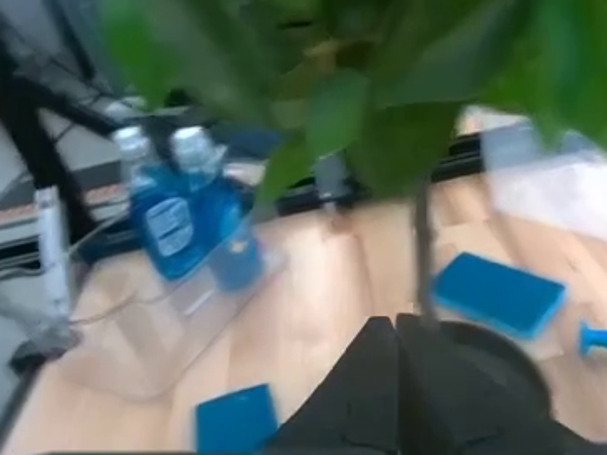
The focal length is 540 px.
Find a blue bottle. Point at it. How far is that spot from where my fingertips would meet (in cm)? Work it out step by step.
Where the fingertips would meet: at (394, 337), depth: about 10.9 cm
Blue bottle: at (163, 211), depth: about 57.5 cm
Ahead = object depth - fingertip depth = 57.5 - 10.9 = 46.6 cm
Right of the fingertips: about -20.1 cm
Down from the fingertips: about -5.5 cm
Total distance = sqrt(ahead^2 + right^2 + down^2) = sqrt(46.6^2 + (-20.1)^2 + (-5.5)^2) = 51.0 cm
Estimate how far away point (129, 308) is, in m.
0.587
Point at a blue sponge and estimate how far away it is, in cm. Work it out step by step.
Location: (500, 295)
Opposite edges: (438, 276), (552, 314)
Size in the image = sqrt((552 - 438)^2 + (314 - 276)^2) = 120 px
Actual size: about 10.6 cm
Distance from the camera = focal length * actual size / size in the image = 540 * 10.6 / 120 = 47.7 cm
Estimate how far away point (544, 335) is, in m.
0.434
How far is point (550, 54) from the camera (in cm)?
10.5
